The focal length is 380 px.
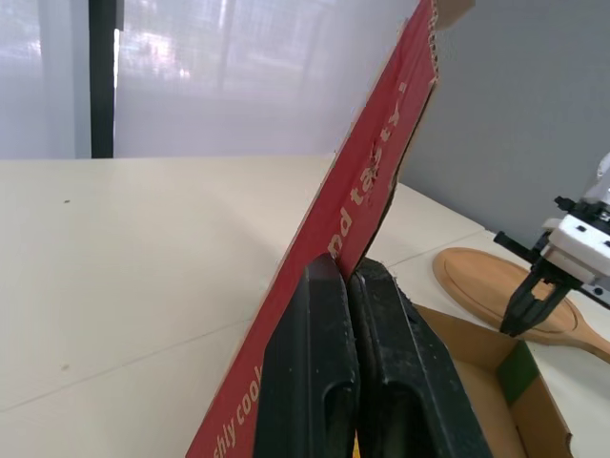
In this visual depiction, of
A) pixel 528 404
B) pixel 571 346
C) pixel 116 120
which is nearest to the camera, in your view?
pixel 528 404

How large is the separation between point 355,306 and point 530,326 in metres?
0.331

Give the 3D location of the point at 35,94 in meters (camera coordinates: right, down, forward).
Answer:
(-0.404, -0.193, 0.561)

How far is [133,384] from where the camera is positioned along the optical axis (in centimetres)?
24.9

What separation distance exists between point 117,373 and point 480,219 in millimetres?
738

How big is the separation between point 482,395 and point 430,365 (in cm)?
31.2

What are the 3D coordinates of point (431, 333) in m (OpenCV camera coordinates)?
(0.021, 0.019, 0.067)

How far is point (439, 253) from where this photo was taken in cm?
56.0

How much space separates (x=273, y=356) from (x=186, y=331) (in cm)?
26.3

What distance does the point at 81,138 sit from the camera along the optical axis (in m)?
0.623

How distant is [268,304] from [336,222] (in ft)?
0.135

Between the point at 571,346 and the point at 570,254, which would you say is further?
the point at 571,346

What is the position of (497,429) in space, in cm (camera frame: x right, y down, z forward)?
(14.3, 15.6, 29.1)

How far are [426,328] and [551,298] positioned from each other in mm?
315

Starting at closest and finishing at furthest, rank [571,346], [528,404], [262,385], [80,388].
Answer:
1. [262,385]
2. [80,388]
3. [528,404]
4. [571,346]

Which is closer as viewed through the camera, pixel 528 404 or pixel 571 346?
pixel 528 404

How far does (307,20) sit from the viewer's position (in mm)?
780

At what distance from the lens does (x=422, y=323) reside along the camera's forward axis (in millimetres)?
68

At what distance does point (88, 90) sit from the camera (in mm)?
597

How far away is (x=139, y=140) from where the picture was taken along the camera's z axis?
2.232ft

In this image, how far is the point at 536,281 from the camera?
325mm

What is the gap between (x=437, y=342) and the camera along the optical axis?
0.066m

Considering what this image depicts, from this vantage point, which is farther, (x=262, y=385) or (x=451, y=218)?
(x=451, y=218)
